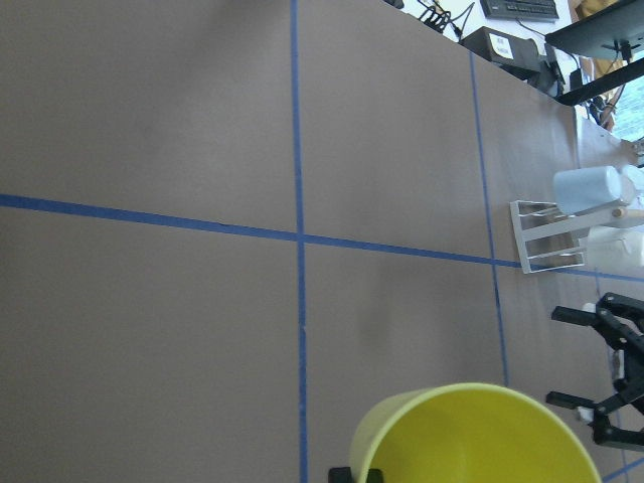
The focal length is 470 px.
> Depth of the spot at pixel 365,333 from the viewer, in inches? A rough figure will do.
23
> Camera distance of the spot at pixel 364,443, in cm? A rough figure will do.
18
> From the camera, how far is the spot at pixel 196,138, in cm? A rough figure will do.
48
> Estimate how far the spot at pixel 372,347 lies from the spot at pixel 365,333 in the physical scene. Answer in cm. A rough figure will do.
2
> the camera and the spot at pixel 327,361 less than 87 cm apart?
yes
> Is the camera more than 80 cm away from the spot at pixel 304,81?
no
